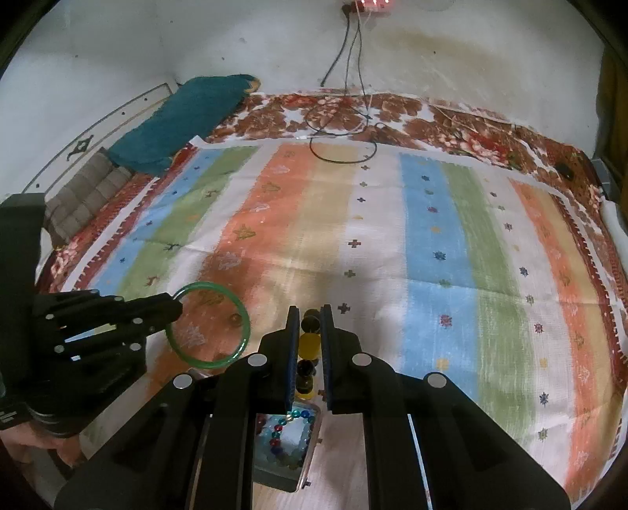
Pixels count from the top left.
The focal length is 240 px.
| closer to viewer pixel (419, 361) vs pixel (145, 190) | pixel (419, 361) |
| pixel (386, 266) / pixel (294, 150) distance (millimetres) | 415 |
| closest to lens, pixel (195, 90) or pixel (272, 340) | pixel (272, 340) |
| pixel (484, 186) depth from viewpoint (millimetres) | 472 |
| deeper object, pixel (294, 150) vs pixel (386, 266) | pixel (294, 150) |
